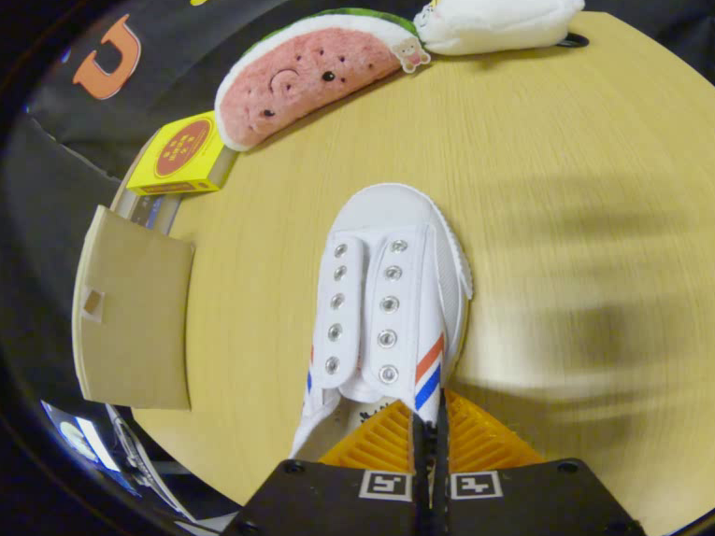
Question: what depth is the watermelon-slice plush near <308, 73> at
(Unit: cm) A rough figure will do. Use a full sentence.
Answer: Judging by eye, the watermelon-slice plush near <308, 73> is 27 centimeters from the camera.

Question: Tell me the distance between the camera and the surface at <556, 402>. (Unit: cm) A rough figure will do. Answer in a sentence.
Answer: The distance from the camera to the surface at <556, 402> comes out to 11 centimeters.

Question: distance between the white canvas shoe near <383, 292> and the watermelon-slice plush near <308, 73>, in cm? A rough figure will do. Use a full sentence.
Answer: distance from the white canvas shoe near <383, 292> to the watermelon-slice plush near <308, 73> is roughly 30 centimeters

